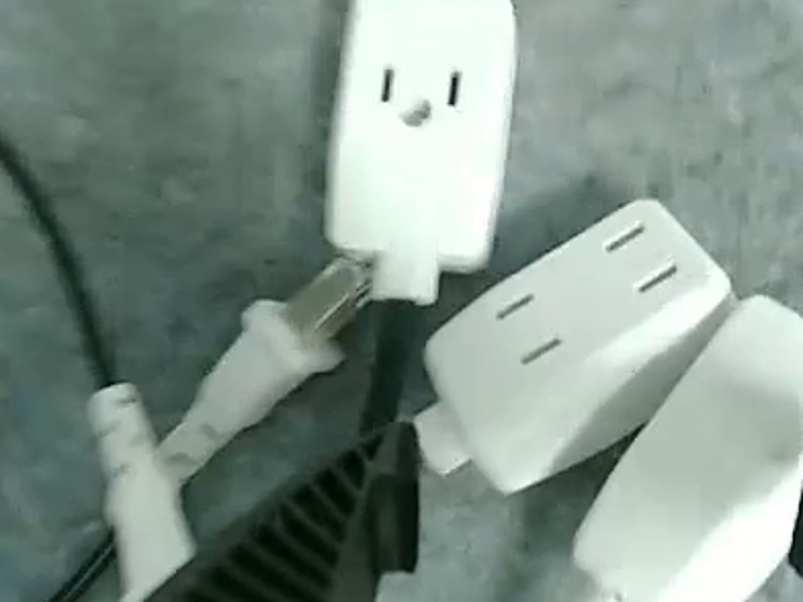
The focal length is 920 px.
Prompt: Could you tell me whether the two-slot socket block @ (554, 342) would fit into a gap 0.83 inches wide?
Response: no

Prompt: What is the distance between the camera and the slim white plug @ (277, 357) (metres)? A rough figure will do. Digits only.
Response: 0.16

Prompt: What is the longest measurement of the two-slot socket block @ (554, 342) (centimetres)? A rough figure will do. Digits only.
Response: 5

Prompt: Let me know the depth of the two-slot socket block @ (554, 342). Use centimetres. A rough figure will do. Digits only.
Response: 15

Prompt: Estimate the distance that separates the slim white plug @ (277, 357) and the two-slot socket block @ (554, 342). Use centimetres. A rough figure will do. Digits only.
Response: 5

